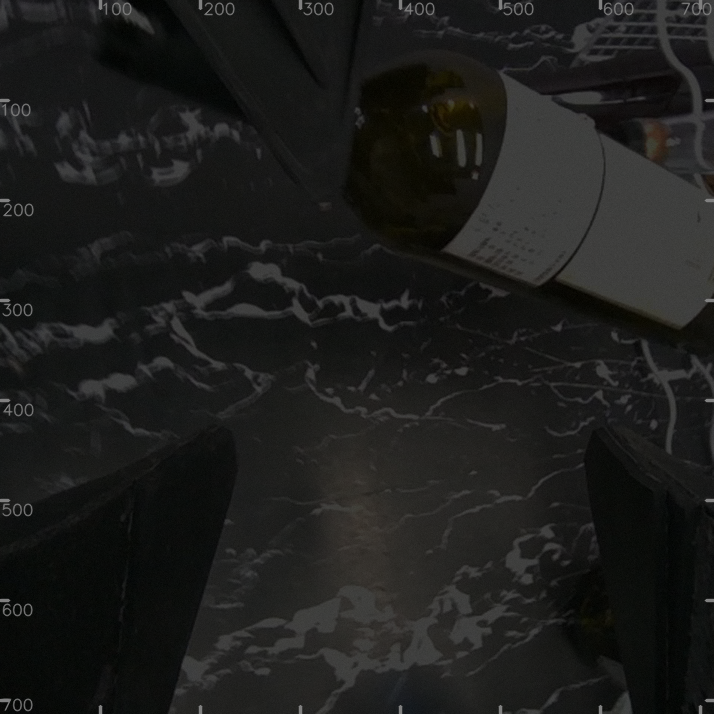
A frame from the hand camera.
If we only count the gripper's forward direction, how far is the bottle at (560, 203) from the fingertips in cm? 10
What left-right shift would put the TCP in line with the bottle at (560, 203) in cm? right: 5
